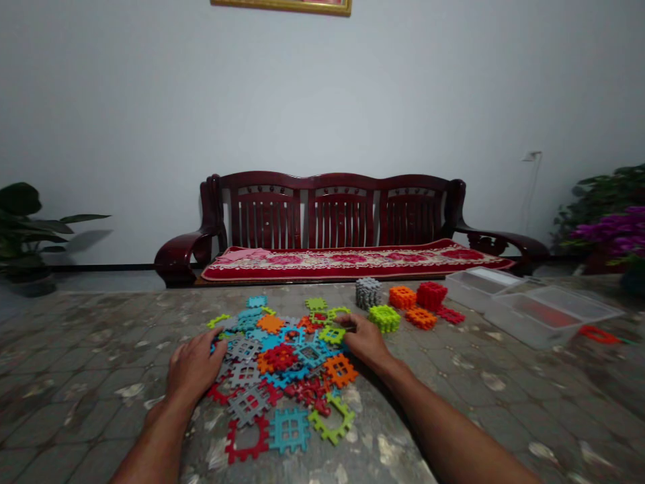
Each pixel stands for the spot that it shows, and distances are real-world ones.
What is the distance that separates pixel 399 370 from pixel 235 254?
1.12m

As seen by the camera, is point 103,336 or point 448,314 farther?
point 448,314

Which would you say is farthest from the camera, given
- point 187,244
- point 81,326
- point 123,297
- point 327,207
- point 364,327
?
point 327,207

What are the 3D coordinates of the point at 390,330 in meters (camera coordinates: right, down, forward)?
(0.150, 0.264, 0.493)

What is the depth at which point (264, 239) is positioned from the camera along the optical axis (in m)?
1.38

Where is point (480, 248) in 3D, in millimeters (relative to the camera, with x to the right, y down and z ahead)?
(1000, 50, 1429)

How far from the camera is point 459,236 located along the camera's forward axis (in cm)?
154.4

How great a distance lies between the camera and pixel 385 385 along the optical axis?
342mm

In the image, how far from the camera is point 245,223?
134.2cm

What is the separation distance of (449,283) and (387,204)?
3.318 feet

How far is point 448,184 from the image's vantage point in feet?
5.03

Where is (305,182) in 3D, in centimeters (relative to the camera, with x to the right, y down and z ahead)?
(-11.3, -51.4, 135.7)

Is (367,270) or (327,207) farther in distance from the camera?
(327,207)

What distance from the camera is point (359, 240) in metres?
1.55

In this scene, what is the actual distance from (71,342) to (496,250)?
1.80 meters

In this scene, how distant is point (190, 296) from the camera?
0.58 m

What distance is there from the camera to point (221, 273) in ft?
3.04

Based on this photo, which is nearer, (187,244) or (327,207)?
(187,244)

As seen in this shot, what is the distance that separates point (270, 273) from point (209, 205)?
73.8cm

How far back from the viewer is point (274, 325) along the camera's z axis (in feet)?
1.50

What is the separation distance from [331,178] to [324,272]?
2.818 ft

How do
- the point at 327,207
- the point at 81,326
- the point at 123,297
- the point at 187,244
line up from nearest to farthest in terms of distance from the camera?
the point at 81,326
the point at 123,297
the point at 187,244
the point at 327,207

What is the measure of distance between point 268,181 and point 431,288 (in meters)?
1.19
